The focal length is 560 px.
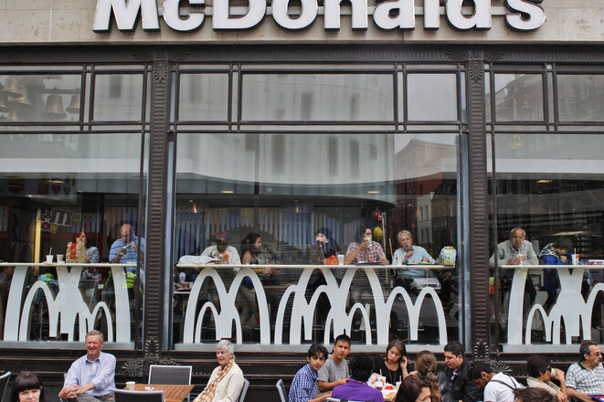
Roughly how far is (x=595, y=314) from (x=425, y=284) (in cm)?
227

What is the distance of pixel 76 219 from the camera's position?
840 cm

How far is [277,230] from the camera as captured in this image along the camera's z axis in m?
8.77

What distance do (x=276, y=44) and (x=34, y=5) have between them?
3332mm

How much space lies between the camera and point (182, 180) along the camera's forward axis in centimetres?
779

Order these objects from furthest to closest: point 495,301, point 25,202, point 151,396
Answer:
point 25,202
point 495,301
point 151,396

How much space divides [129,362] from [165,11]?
4.59 m

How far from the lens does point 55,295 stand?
758 centimetres

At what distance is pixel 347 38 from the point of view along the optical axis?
7.43m

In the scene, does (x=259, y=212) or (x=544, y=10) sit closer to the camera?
(x=544, y=10)

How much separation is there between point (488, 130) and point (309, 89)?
250 centimetres

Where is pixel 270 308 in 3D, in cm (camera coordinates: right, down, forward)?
(-42, 146, 755)

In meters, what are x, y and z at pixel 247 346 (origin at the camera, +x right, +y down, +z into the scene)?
(-0.73, 1.94, 7.40)

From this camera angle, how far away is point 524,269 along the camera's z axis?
742cm

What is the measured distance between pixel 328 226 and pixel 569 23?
4333 millimetres

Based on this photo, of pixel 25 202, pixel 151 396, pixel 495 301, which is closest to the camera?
pixel 151 396

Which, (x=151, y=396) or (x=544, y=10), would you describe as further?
(x=544, y=10)

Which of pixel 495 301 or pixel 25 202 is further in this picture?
pixel 25 202

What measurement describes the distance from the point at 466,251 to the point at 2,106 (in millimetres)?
6690

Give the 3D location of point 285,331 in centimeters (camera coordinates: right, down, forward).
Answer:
(-22, 175, 747)

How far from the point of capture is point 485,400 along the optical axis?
5130 mm

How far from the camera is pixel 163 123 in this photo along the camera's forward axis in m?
7.50

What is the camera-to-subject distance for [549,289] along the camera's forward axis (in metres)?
7.44
